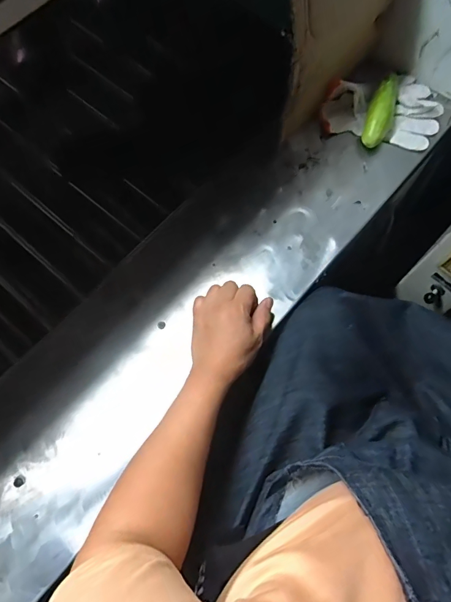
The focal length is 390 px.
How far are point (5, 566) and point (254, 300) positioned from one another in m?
0.423

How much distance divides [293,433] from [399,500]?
0.643ft

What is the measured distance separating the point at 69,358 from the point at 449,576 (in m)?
0.461

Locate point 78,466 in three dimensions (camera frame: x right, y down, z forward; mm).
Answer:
(-180, 201, 475)

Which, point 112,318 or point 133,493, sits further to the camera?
point 112,318

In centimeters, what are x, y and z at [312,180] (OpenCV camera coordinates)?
(13.3, -18.5, 59.8)

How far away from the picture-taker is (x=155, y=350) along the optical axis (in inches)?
20.47

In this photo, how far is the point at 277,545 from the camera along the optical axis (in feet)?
0.806

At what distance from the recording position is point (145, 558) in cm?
29.5

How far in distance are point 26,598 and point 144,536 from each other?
0.216 meters

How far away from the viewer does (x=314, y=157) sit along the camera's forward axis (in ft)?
1.993

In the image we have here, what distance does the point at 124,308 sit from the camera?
555mm

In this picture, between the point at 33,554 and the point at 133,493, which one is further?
the point at 33,554

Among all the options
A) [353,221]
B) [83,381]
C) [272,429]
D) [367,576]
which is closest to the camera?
[367,576]

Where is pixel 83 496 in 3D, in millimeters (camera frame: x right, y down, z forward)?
(-170, 233, 464)

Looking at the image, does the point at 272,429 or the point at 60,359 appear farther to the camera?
the point at 60,359

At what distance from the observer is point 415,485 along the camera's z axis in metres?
0.267

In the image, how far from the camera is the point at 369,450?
384 millimetres

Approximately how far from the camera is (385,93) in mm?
583

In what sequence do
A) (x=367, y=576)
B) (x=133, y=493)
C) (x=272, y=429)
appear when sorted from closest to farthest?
(x=367, y=576)
(x=133, y=493)
(x=272, y=429)

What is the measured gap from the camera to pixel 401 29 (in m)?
0.601

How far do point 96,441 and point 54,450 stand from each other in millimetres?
51

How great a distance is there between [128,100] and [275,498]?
26.55 inches
